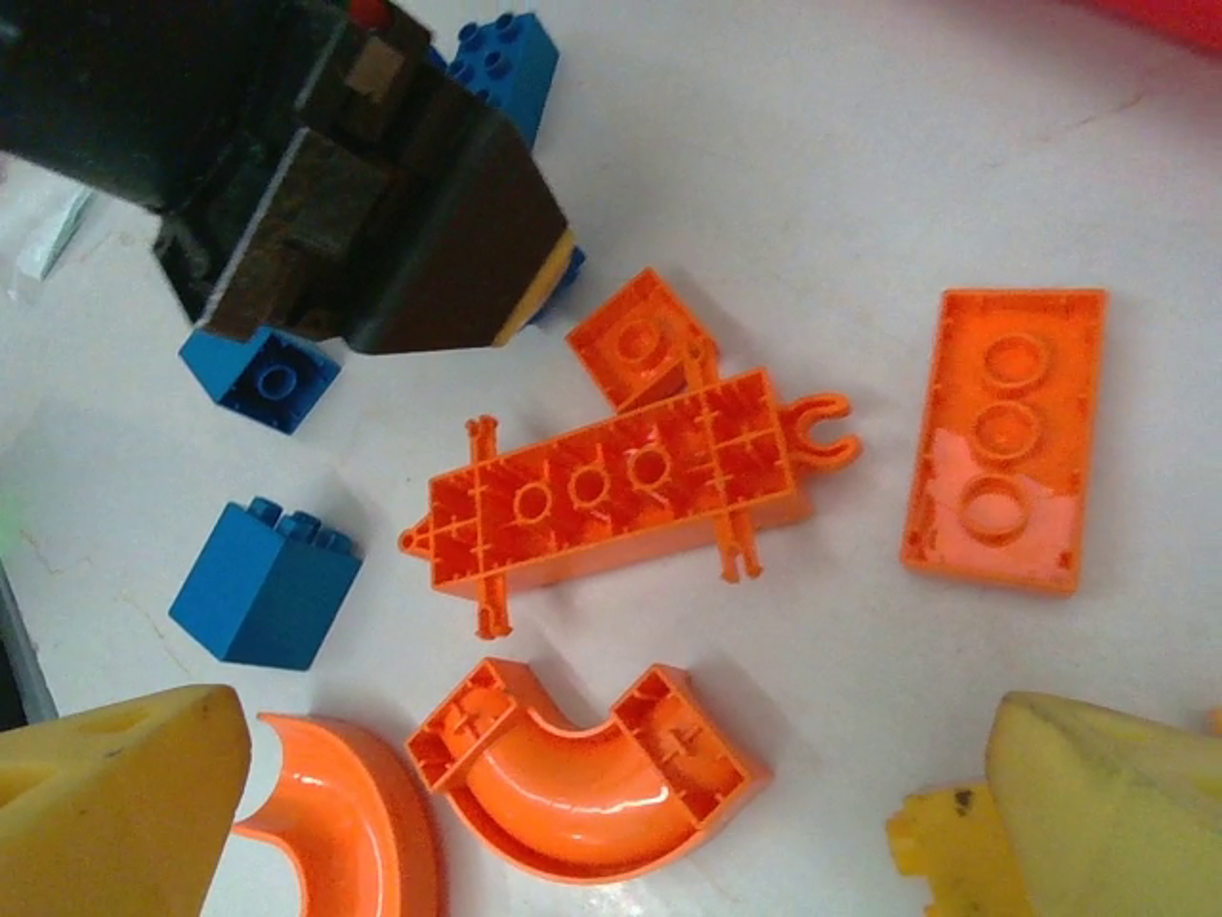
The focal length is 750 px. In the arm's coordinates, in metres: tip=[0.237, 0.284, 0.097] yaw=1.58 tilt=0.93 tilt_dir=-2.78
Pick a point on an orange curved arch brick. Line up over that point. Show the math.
Orange curved arch brick: at (583, 765)
Going straight down, the gripper lands at: (778, 744)
Error right in the image ≈ -0.044 m
Error up in the image ≈ -0.005 m
Image right, in the arm's axes = (cos(yaw), sin(yaw)) = (cos(1.58), sin(1.58)) = (-0.009, 1.000)
Image up, in the arm's axes = (-sin(yaw), cos(yaw)) = (-1.000, -0.009)
Move = error right · image right + error up · image up = -0.044 · (-0.009, 1.000) + (-0.005) · (-1.000, -0.009) = (0.005, -0.044) m
New position = tip + move = (0.237, 0.284) + (0.005, -0.044) = (0.242, 0.240) m
Distance to move = √(0.005² + (-0.044)²) = 0.044 m
Lined up to begin with (within 0.02 m)? 0.044 ≥ 0.02, so no
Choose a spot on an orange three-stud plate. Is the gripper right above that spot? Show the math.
Orange three-stud plate: at (1003, 436)
Going straight down, the gripper lands at: (778, 744)
Error right in the image ≈ 0.055 m
Error up in the image ≈ 0.061 m
Image right, in the arm's axes = (cos(yaw), sin(yaw)) = (cos(1.58), sin(1.58)) = (-0.009, 1.000)
Image up, in the arm's axes = (-sin(yaw), cos(yaw)) = (-1.000, -0.009)
Move = error right · image right + error up · image up = 0.055 · (-0.009, 1.000) + 0.061 · (-1.000, -0.009) = (-0.061, 0.054) m
New position = tip + move = (0.237, 0.284) + (-0.061, 0.054) = (0.176, 0.338) m
Distance to move = √((-0.061)² + 0.054²) = 0.081 m
Lined up (within 0.02 m)? 0.081 ≥ 0.02, so no
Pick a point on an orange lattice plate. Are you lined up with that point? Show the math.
Orange lattice plate: at (611, 478)
Going straight down, the gripper lands at: (778, 744)
Error right in the image ≈ -0.030 m
Error up in the image ≈ 0.060 m
Image right, in the arm's axes = (cos(yaw), sin(yaw)) = (cos(1.58), sin(1.58)) = (-0.009, 1.000)
Image up, in the arm's axes = (-sin(yaw), cos(yaw)) = (-1.000, -0.009)
Move = error right · image right + error up · image up = -0.030 · (-0.009, 1.000) + 0.060 · (-1.000, -0.009) = (-0.060, -0.031) m
New position = tip + move = (0.237, 0.284) + (-0.060, -0.031) = (0.177, 0.253) m
Distance to move = √((-0.060)² + (-0.031)²) = 0.068 m
Lined up (within 0.02 m)? 0.068 ≥ 0.02, so no
